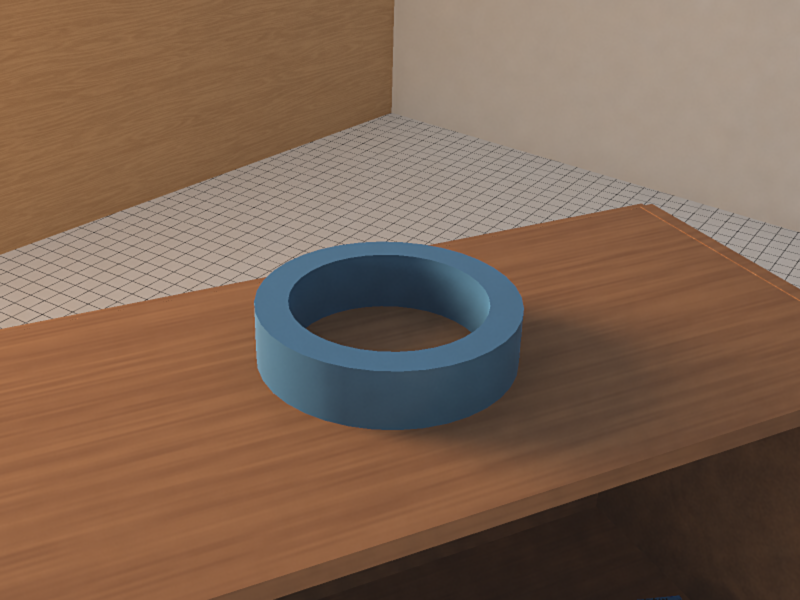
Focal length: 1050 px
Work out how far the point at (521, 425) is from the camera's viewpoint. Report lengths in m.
0.37 m.
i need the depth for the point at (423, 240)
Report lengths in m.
3.32 m.
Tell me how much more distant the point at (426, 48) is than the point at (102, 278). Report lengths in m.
1.13 m.
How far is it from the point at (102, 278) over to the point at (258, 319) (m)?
2.77 m.
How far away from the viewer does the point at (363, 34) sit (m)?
4.10 m.
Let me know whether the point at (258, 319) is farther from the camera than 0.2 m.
Yes.
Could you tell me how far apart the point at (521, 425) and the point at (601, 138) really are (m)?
3.56 m.
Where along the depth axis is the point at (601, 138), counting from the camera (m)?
3.80 m.
